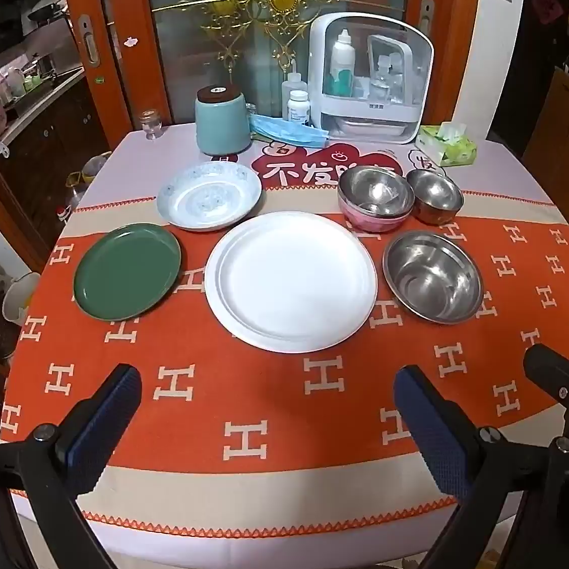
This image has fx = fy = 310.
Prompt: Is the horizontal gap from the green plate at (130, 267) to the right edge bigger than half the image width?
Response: yes

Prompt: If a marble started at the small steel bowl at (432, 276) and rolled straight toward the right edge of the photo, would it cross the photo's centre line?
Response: no

